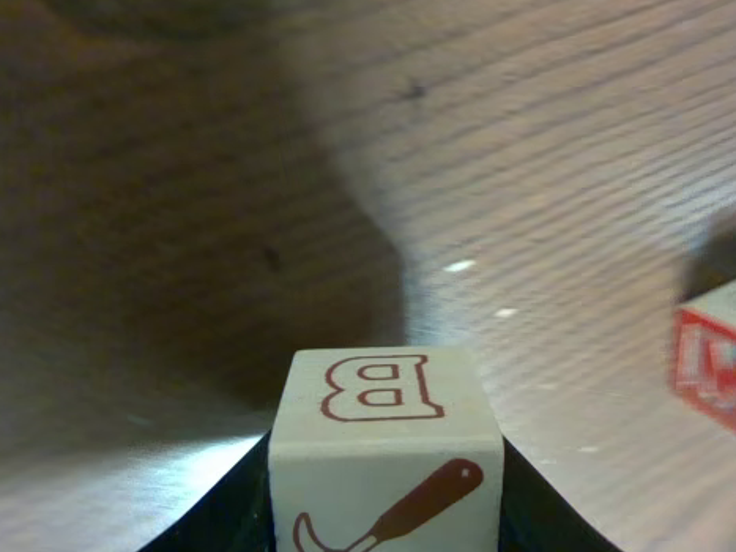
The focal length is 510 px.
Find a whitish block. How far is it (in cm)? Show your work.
Location: (385, 448)
Opposite edges: (270, 450), (501, 450)
Span in pixels = 501 - 270 = 231 px
Physical span ≈ 3.1 cm
Depth = focal length * physical span / span in pixels = 510 * 3.1 / 231 = 6.8 cm
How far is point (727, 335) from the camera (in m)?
0.125
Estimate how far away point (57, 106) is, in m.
0.071
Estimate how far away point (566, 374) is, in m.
0.130
